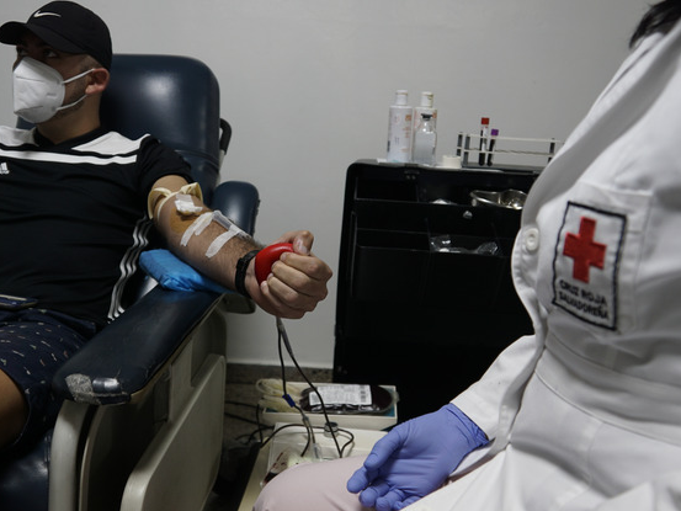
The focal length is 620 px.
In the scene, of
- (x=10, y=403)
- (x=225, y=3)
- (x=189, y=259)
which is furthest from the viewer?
(x=225, y=3)

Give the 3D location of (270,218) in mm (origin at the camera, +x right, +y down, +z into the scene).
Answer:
(-256, -134, 2246)

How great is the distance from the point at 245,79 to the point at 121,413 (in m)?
1.35

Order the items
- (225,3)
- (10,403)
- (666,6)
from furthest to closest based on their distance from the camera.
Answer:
(225,3)
(10,403)
(666,6)

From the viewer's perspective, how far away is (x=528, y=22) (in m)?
2.10

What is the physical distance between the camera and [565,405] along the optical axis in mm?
690

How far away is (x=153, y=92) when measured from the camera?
1740 mm

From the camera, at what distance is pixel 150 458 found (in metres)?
1.09

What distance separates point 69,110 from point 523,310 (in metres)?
1.27

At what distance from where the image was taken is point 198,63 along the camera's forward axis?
177cm

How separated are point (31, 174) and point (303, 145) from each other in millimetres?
927

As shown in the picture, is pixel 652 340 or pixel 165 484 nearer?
pixel 652 340

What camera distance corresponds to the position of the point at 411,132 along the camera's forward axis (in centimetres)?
181

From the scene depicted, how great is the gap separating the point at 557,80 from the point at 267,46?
98 centimetres

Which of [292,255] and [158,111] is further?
[158,111]

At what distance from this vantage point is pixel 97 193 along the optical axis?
60.4 inches

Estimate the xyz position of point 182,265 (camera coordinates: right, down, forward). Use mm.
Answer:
(-345, 21, 1341)

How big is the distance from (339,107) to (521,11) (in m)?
0.67

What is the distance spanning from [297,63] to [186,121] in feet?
1.77

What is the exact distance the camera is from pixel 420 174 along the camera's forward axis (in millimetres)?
1740

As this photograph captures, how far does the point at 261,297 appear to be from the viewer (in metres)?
1.23

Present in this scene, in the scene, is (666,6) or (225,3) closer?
(666,6)

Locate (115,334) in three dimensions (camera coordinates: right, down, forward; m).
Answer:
(-0.37, 0.13, 1.01)
